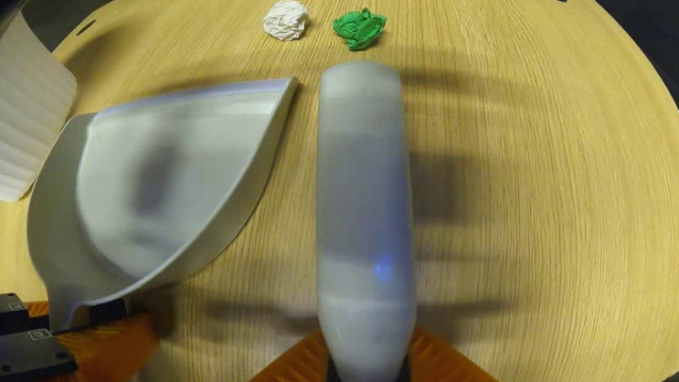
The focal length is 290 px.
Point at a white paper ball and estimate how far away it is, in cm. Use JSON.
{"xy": [285, 20], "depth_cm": 17.5}
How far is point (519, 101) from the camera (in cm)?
17.5
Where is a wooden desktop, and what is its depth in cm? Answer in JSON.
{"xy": [548, 180], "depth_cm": 16.1}
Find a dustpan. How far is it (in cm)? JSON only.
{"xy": [155, 180], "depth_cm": 17.6}
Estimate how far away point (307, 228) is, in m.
0.162
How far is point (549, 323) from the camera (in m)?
0.139
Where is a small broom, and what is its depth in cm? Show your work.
Pixel: (364, 225)
Edge pixels: (318, 300), (415, 297)
Span in the image = sqrt((415 - 318)**2 + (300 - 297)**2) = 97 px
Real span ~ 3.6 cm
Distance from the camera = focal length * real span / span in the image = 290 * 3.6 / 97 = 10.8 cm
